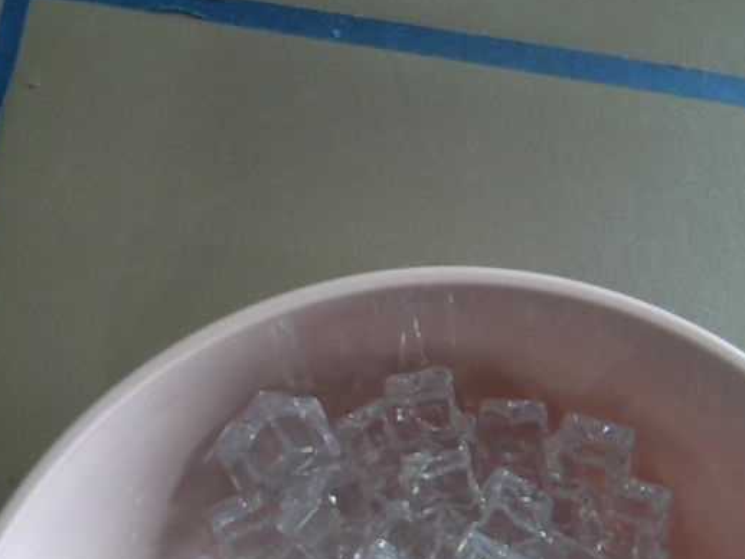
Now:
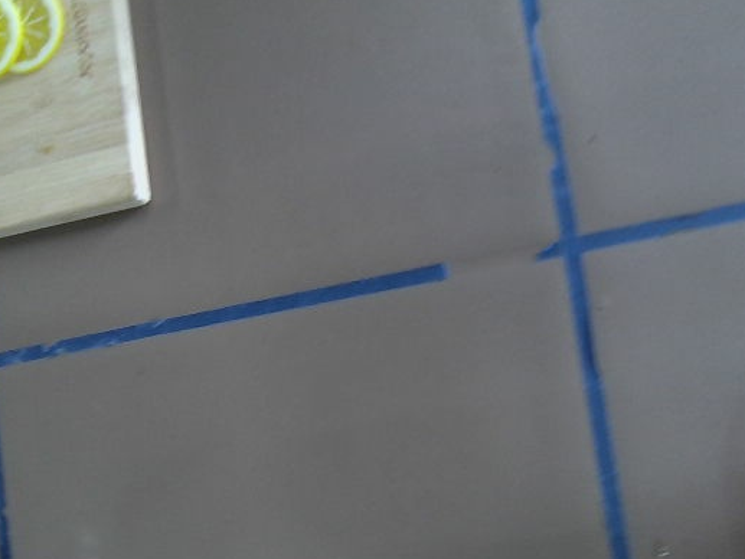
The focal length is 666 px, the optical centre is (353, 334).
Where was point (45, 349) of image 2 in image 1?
out of view
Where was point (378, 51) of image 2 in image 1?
out of view
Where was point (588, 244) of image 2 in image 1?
out of view
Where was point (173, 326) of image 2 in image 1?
out of view
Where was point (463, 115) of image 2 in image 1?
out of view
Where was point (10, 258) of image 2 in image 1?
out of view
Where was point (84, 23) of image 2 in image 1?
out of view
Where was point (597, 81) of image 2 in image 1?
out of view
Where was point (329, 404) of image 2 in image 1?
out of view
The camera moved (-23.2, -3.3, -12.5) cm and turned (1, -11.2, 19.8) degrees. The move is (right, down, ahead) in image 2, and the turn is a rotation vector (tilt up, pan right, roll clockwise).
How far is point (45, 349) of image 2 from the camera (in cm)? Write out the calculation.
Match in image 1: out of view, so can't triangulate
Depth by eye: about 45.6 cm
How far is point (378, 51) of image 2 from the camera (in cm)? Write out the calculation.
Match in image 1: out of view, so can't triangulate
Depth by eye: about 41.3 cm
